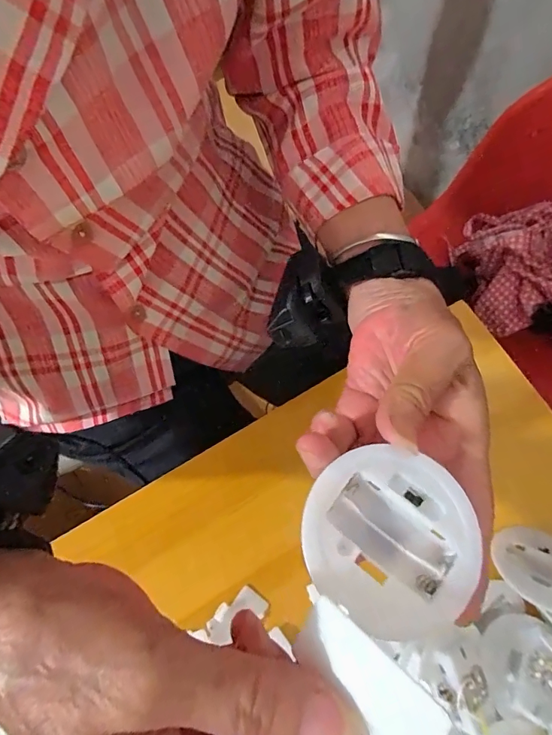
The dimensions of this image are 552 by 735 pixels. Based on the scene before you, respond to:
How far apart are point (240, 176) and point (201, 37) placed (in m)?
0.179

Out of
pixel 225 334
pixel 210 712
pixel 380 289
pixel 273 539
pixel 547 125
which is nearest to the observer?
pixel 210 712

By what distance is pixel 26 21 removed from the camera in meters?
0.127

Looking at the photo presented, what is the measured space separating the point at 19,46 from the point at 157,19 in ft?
0.201

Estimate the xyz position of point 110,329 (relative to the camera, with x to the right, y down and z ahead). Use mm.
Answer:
(-121, -28, 309)

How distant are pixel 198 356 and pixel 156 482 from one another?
111mm

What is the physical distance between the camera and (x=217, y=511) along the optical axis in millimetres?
345

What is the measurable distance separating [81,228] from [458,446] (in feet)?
0.728

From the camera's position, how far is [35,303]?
0.287m

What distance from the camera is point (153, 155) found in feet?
0.652

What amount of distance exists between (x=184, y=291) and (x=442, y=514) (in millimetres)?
244

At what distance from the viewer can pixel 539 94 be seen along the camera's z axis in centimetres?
52.4

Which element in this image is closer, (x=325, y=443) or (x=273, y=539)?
(x=325, y=443)

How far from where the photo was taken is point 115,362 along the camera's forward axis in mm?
328

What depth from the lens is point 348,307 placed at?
0.267 m

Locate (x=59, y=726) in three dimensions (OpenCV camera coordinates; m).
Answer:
(-0.057, 0.095, 0.112)

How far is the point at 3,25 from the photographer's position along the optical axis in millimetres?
125

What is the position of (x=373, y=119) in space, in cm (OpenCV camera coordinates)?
(6.6, -16.9, 28.5)

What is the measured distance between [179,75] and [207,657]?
8.67 inches

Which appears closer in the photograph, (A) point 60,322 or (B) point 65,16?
(B) point 65,16

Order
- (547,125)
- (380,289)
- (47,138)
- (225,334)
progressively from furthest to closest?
(547,125) > (225,334) > (380,289) > (47,138)

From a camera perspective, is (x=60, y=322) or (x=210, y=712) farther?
(x=60, y=322)

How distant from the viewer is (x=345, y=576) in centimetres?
15.3
